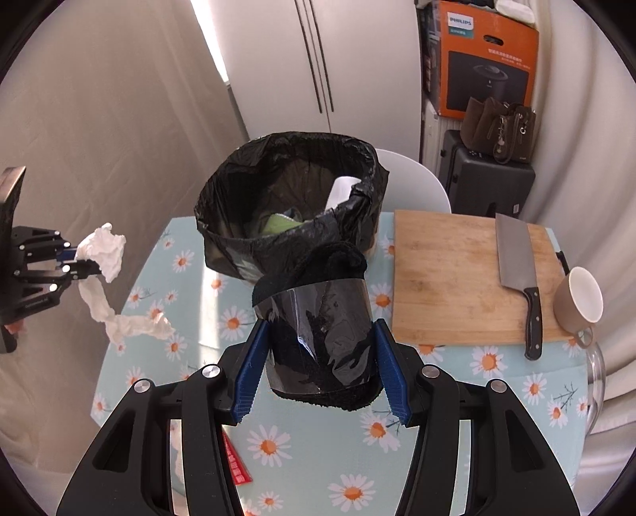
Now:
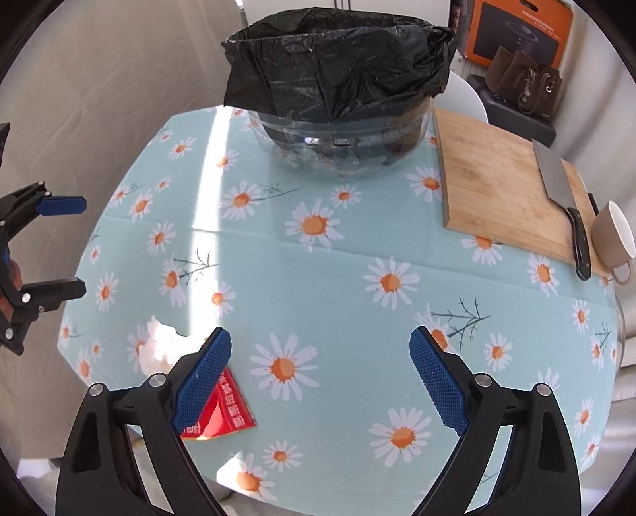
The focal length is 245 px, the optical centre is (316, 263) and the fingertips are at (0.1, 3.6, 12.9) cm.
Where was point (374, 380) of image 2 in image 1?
[329, 456]
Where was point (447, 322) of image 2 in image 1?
[386, 416]
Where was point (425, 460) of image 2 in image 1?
[373, 508]
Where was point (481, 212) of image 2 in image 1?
[423, 324]
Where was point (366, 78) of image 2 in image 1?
[298, 261]
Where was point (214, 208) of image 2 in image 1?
[213, 328]
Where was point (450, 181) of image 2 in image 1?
[397, 299]
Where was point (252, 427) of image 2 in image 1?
[250, 482]
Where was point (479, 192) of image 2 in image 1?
[425, 303]
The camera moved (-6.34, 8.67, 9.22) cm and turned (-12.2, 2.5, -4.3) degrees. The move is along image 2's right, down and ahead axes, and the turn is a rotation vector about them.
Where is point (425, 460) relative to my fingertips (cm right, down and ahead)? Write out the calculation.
Same point in image 1: (373, 508)
Lens distortion: too large to triangulate
Depth ≈ 15.9 cm
Right of the camera ≈ 10.4 cm
Down from the camera ≈ 18.7 cm
Offset = (right, down, depth) − fingertips = (10.4, 18.7, 15.9) − (0.1, 3.6, 12.9) = (10.3, 15.1, 3.0) cm
Between the fingers? no
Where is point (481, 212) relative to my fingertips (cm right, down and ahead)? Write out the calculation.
Same point in image 1: (423, 324)
Lens distortion: too large to triangulate
Depth ≈ 23.6 cm
Right of the camera ≈ 19.3 cm
Down from the camera ≈ -6.1 cm
Offset = (right, down, depth) − fingertips = (19.3, -6.1, 23.6) − (0.1, 3.6, 12.9) = (19.2, -9.7, 10.7) cm
Between the fingers? no
